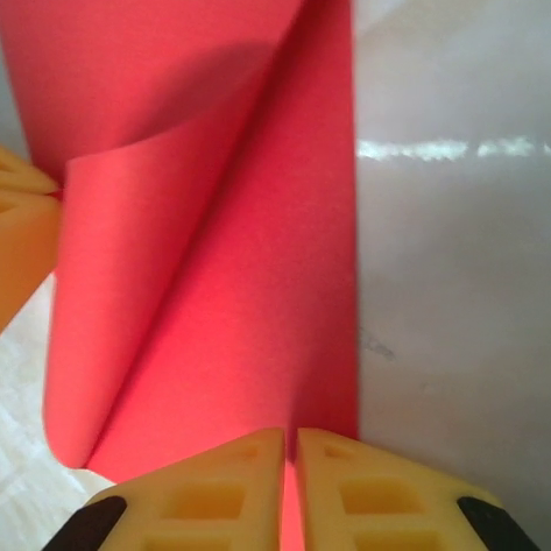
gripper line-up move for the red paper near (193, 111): left: 2 cm, up: 6 cm
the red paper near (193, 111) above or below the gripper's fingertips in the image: above
